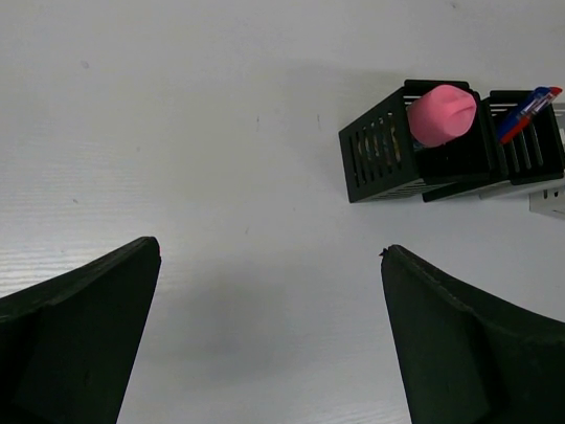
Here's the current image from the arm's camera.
- Estimate the distance from the camera to the pink marker at pixel <442, 113>.
- In this image, the depth of the pink marker at pixel <442, 113> is roughly 0.301 m.
- closer to camera: pixel <437, 45> or pixel <186, 210>?
- Checking pixel <437, 45> against pixel <186, 210>, the one with less depth is pixel <186, 210>.
- is pixel <387, 72> more distant from the lens than pixel <13, 193>
- Yes
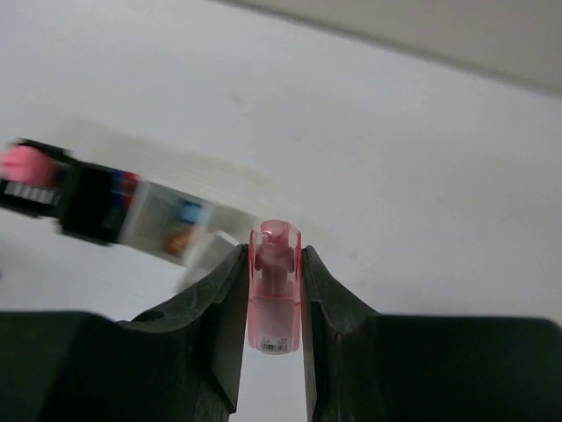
- Estimate the distance from the camera to the pink highlighter at pixel <275, 308>.
- In this image, the depth of the pink highlighter at pixel <275, 308> is roughly 0.144 m.
- closer to camera: pixel <440, 70> or pixel <521, 34>?
- Checking pixel <440, 70> against pixel <521, 34>, the one with less depth is pixel <521, 34>.
- is pixel <233, 360> more distant from the lens than pixel <452, 107>
- No
